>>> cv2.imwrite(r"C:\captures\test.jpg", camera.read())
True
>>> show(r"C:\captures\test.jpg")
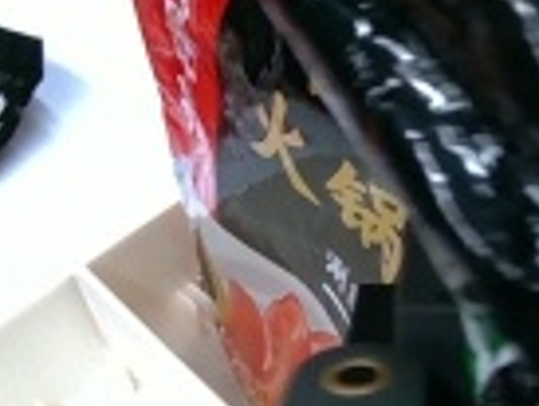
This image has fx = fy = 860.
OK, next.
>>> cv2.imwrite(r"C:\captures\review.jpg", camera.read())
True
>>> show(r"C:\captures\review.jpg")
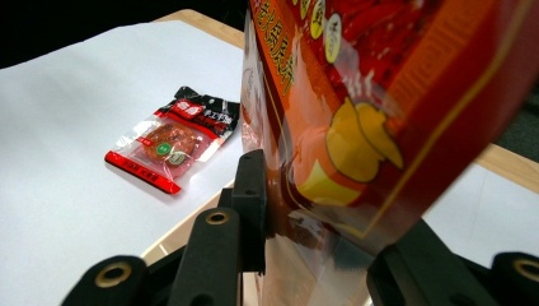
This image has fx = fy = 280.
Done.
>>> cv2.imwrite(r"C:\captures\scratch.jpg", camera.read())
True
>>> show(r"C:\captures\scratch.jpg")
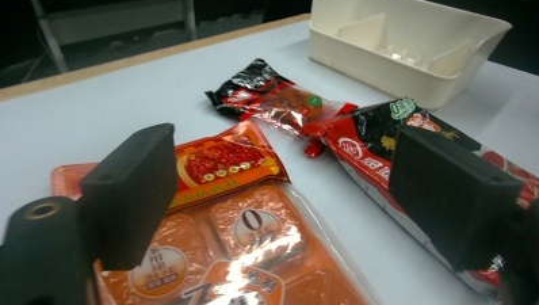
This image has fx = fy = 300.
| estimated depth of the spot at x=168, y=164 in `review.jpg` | 31.9cm. |
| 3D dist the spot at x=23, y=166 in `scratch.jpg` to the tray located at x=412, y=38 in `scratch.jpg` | 53.0cm. |
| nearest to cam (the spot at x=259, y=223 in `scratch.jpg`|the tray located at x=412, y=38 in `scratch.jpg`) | The spot at x=259, y=223 in `scratch.jpg`. |
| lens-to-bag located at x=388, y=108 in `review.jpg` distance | 4.0cm. |
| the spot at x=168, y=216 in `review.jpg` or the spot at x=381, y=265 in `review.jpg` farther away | The spot at x=168, y=216 in `review.jpg`. |
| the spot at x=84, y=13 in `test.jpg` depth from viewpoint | 36.3cm. |
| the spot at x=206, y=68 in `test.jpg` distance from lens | 15.6cm. |
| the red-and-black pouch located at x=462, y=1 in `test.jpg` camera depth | 5.7cm. |
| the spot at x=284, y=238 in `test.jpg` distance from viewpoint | 15.6cm. |
